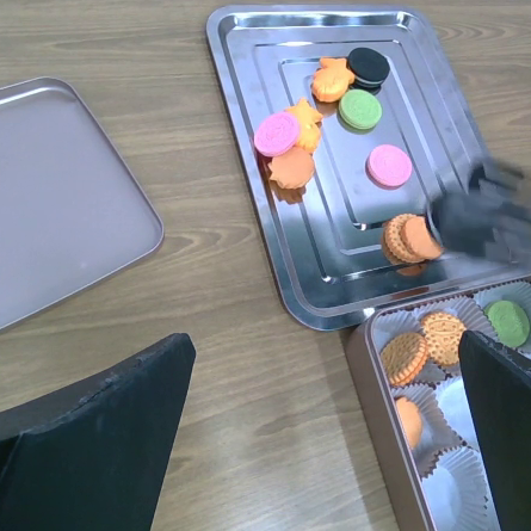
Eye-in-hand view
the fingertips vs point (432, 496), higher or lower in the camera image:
higher
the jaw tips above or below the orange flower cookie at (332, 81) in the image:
below
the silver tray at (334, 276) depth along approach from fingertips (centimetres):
19
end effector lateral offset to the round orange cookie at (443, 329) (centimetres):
right: 10
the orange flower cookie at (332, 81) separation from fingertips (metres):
0.39
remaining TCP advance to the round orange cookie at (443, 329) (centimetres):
15
